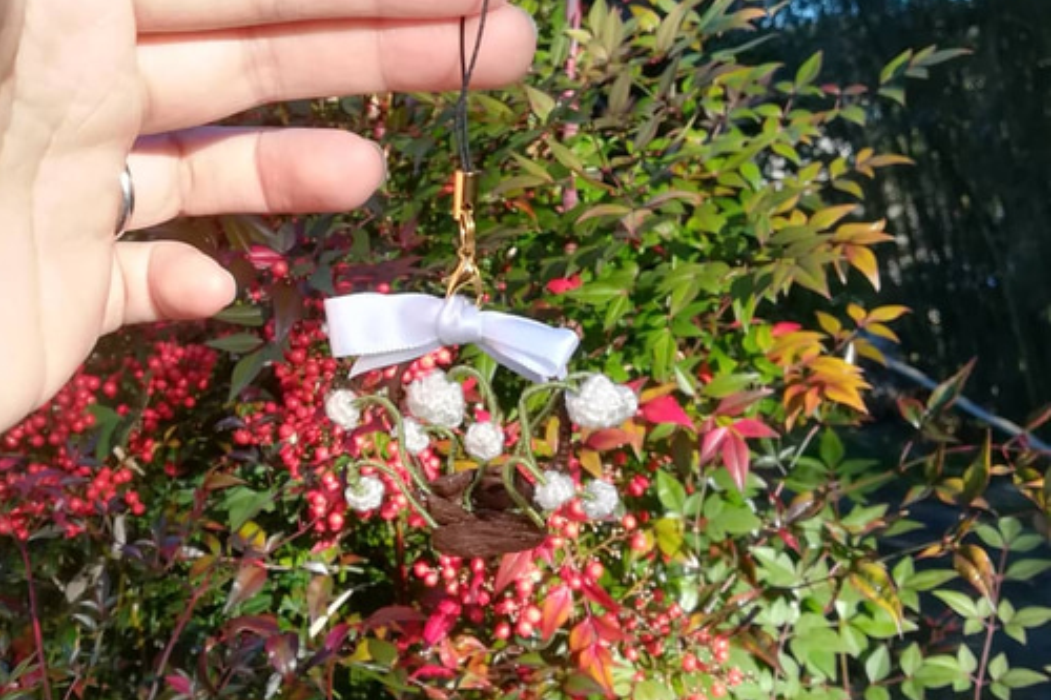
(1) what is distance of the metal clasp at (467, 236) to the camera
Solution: approximately 7.1 inches
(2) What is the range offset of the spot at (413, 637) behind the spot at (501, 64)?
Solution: approximately 2.2 inches
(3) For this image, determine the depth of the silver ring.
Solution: approximately 7.9 inches
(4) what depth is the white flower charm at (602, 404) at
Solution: approximately 6.9 inches
